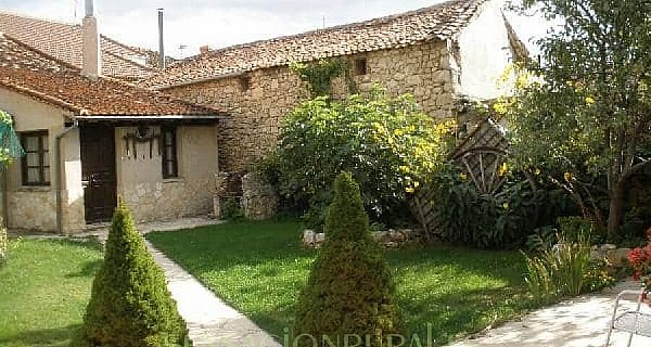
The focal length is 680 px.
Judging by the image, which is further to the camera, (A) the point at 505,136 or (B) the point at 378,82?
(B) the point at 378,82

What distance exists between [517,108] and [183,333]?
5.73 meters

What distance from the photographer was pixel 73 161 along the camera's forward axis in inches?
543

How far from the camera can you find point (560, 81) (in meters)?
8.20

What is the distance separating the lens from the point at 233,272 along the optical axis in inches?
363

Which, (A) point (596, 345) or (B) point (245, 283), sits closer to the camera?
(A) point (596, 345)

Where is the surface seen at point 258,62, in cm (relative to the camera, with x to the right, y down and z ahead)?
(-173, -288, 1769)

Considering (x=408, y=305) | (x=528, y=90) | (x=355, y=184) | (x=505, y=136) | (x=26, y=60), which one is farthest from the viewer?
(x=26, y=60)

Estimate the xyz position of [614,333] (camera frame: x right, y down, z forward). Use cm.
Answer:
(244, 135, 575)

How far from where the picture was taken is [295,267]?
9.41 metres

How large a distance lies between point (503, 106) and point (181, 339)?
6.86 meters

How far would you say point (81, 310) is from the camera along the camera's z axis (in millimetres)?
7359

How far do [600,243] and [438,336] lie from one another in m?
3.80

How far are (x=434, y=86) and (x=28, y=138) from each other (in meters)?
8.63

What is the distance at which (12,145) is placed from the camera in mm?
12414

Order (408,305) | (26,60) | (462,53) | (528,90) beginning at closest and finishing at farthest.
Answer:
(408,305) < (528,90) < (462,53) < (26,60)

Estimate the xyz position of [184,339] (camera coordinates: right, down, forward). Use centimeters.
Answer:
(-93, 111, 453)

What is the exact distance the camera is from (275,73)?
16953 mm

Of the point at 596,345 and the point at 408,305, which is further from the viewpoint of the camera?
the point at 408,305

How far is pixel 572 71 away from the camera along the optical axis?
810cm

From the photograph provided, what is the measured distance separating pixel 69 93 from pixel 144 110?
1575 mm

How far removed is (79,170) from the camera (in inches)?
547

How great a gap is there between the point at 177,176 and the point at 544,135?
33.8 feet
